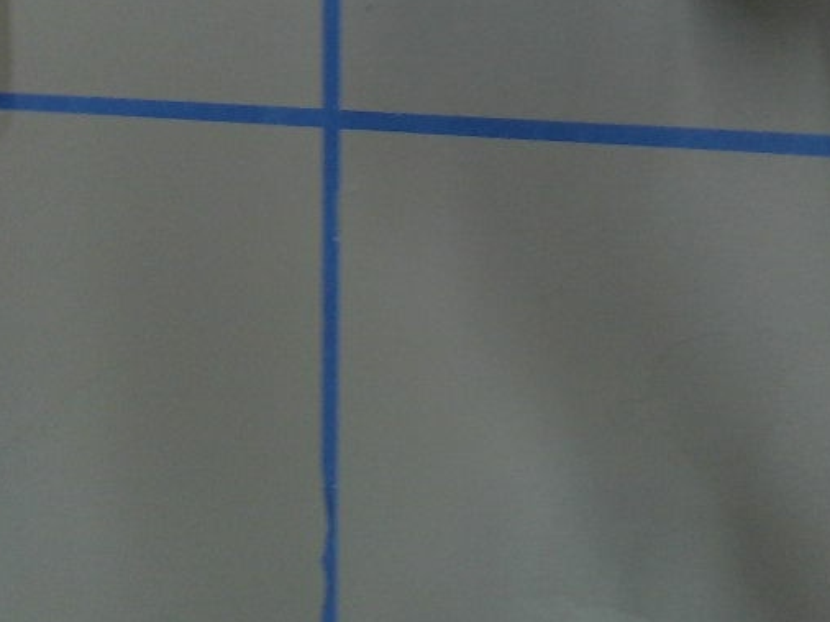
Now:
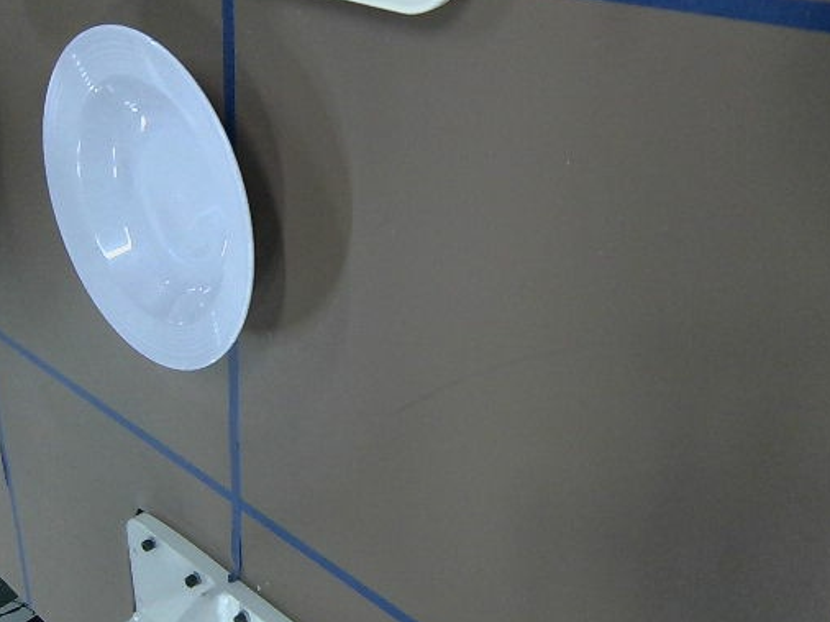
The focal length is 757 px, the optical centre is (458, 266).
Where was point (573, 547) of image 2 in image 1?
[130, 550]
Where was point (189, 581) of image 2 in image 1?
out of view
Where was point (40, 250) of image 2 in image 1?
out of view
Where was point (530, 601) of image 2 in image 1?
[107, 618]
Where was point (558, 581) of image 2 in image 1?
[125, 588]
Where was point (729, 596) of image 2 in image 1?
[242, 543]
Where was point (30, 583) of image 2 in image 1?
out of view
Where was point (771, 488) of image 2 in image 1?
[247, 442]
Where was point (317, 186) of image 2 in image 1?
out of view
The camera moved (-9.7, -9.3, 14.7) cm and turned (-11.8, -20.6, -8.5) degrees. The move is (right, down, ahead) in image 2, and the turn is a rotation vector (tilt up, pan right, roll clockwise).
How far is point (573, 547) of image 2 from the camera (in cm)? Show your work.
Match in image 1: (130, 550)
Lens distortion: small
Without the rotation = (130, 550) rotated by (11.8, 20.6, 8.5) degrees = (406, 340)
Disparity in y = 340 - 547 = -207 px
Pixels from centre = 340 - 266 = 74 px
Depth = (focal length * move down - pixels from centre * move ahead) / disparity = (757 * (-9.3) - 74 * 14.7) / (-207) = (-7040.1 - 1087.8) / (-207) = -8127.9 / (-207) = 39.3 cm
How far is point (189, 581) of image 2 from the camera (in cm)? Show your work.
Match in image 1: out of view, so can't triangulate
Depth by eye: about 62.7 cm
